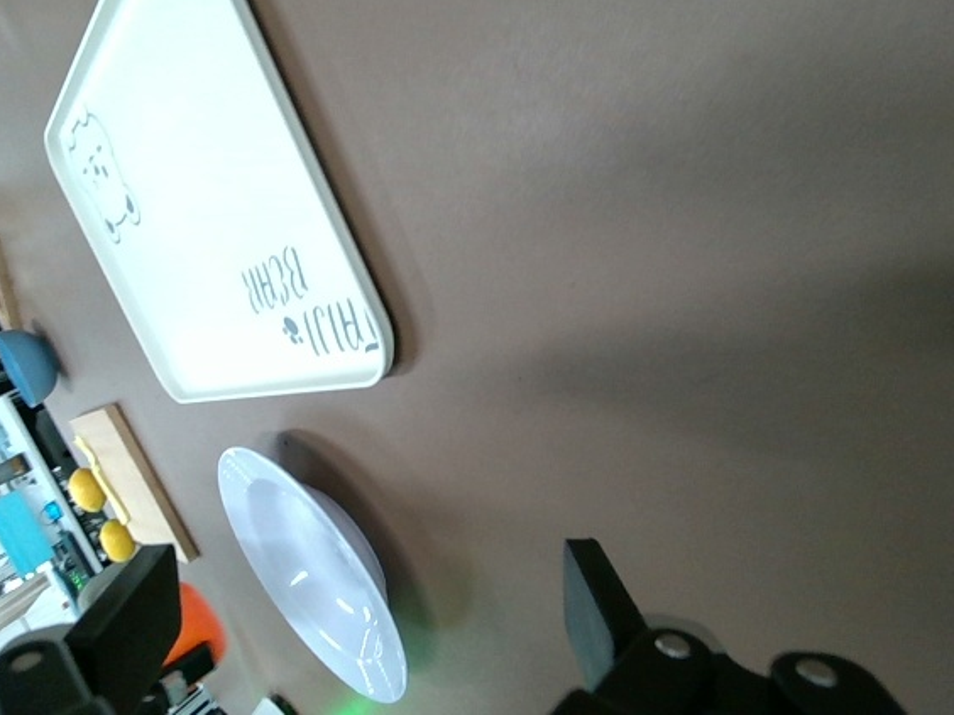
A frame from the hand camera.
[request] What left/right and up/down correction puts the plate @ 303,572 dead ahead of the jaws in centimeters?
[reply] Left 8.3 cm, down 20.7 cm
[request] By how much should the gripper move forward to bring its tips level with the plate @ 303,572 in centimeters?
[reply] Approx. 37.4 cm
